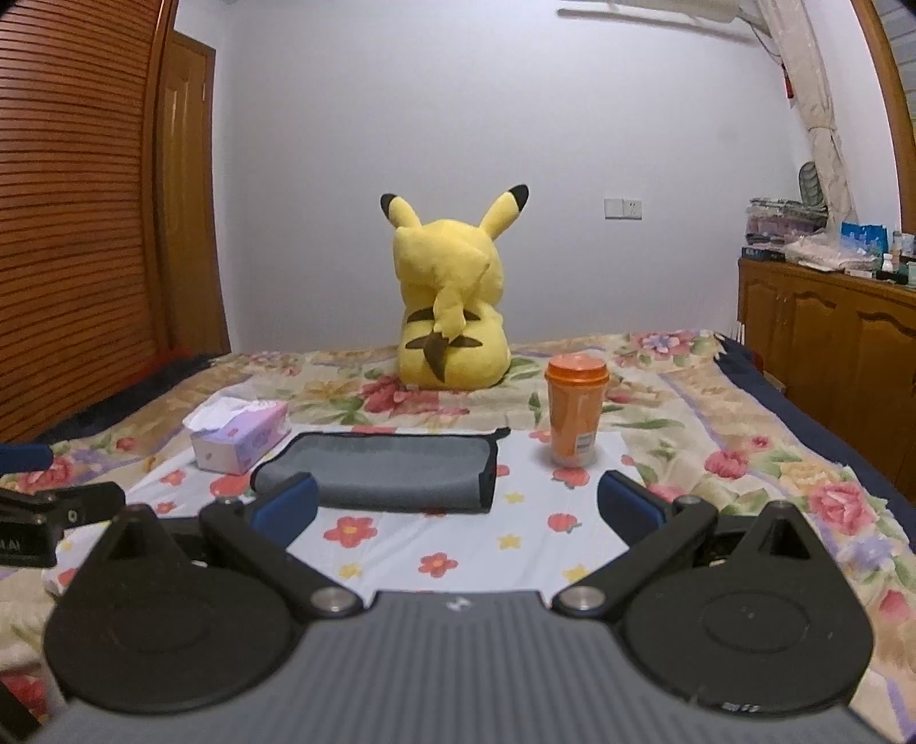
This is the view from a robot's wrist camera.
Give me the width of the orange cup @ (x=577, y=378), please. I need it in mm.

66 mm.

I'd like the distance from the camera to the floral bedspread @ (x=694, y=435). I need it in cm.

60.9 cm.

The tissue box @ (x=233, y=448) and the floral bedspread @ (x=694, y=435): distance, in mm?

694 mm.

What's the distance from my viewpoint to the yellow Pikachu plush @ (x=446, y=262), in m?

0.788 m.

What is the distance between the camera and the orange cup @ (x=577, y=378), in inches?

19.3 in.

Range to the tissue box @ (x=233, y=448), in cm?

51.3 cm.

